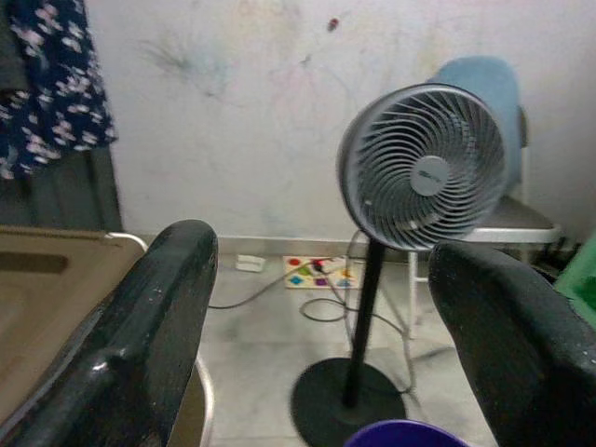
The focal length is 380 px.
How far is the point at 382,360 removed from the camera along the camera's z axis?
1067 millimetres

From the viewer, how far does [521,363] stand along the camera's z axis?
0.212 feet

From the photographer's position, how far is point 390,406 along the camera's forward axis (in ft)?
3.038

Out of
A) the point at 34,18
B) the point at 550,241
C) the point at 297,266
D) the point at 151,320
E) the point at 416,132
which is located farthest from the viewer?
the point at 297,266

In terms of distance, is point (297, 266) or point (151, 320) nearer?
point (151, 320)

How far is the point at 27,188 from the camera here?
0.892m

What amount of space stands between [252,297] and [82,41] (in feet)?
2.784

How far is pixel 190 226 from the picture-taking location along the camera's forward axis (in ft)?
0.302

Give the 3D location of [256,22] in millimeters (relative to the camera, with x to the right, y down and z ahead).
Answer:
(-129, -620, 1163)

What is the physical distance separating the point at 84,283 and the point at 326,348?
3.035 ft

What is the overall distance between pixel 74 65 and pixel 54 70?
1.84 inches

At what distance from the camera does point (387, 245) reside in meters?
0.602

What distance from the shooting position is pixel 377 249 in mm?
733

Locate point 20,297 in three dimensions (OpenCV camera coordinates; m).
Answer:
(-0.189, 0.050, 0.258)

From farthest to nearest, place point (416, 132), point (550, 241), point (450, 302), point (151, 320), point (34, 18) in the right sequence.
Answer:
point (550, 241) > point (34, 18) > point (416, 132) > point (450, 302) > point (151, 320)

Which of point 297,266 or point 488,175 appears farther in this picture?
point 297,266

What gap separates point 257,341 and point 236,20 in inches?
38.10

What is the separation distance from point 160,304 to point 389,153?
0.533 metres

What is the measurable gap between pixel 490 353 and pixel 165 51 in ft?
4.350

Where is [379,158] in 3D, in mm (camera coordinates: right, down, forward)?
(119, -96, 559)

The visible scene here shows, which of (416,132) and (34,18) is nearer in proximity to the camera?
(416,132)

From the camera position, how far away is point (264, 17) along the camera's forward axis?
3.798ft

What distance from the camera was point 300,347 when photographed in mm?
1091
